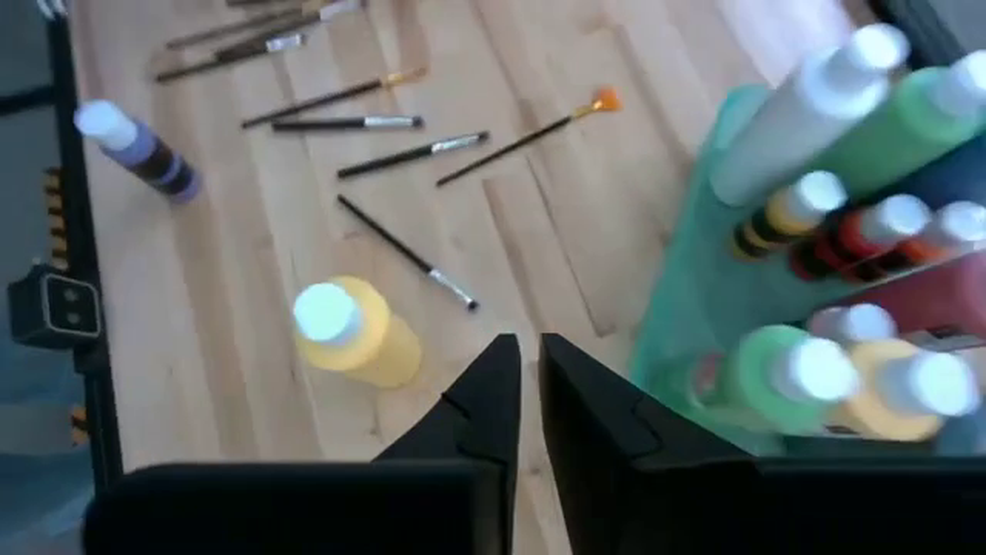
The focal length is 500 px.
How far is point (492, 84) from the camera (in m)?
0.447
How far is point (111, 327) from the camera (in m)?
0.385
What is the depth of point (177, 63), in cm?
45.5
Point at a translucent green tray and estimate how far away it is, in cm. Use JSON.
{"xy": [720, 295], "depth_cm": 39.2}
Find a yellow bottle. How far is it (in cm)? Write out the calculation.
Position in the image: (358, 341)
Endpoints: (345, 374), (371, 287)
Size in the image = √((371 - 345)² + (374 - 287)²) = 91 px
Physical size ≈ 4.5 cm
Distance = focal length × physical size / size in the image = 500 × 4.5 / 91 = 24.7 cm
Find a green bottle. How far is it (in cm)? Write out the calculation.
Position in the image: (926, 121)
Endpoints: (891, 96), (928, 160)
Size in the image = √((928 - 891)² + (160 - 96)²) = 74 px
Physical size ≈ 4.4 cm
Distance = focal length × physical size / size in the image = 500 × 4.4 / 74 = 29.7 cm
